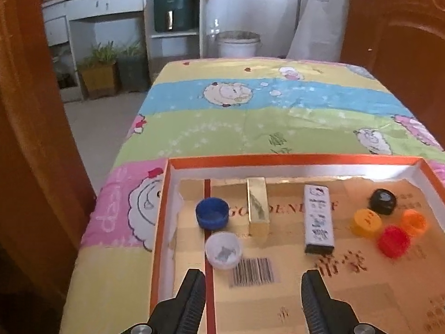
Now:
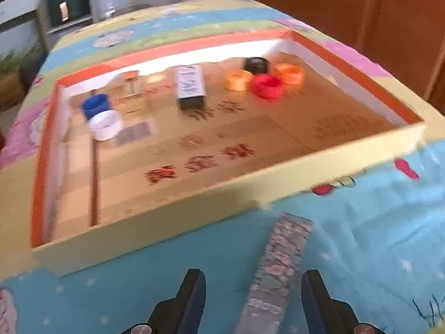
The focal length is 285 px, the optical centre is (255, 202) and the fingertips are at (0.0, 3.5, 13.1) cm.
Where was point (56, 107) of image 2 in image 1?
[167, 198]
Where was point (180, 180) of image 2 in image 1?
out of view
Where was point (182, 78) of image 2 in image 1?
[311, 208]
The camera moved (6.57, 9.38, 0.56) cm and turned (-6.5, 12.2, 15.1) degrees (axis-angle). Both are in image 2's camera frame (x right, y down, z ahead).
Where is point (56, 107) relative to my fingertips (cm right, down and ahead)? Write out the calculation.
Same point in image 1: (167, 198)
Lens distortion: too large to triangulate
Depth by eye ≈ 22.2 cm
Right of the camera ≈ -19.8 cm
Down from the camera ≈ -9.5 cm
From the fingertips = (right, down, depth) - fingertips = (-19.8, -9.5, 22.2) - (0.0, 3.5, 13.1) = (-19.8, -13.0, 9.1) cm
Between the fingers? no
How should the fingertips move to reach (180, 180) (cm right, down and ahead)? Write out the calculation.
Same point in image 1: out of view, so can't triangulate
Depth by eye ≈ 17.5 cm
Right of the camera = (x - centre x) · depth / focal length = (180 - 255) · 17.5 / 285 = -4.6 cm
Down from the camera = (y - centre y) · depth / focal length = (180 - 202) · 17.5 / 285 = -1.4 cm
From the fingertips = (right, down, depth) - fingertips = (-4.6, -1.4, 17.5) - (0.0, 3.5, 13.1) = (-4.6, -4.9, 4.4) cm
Between the fingers? no
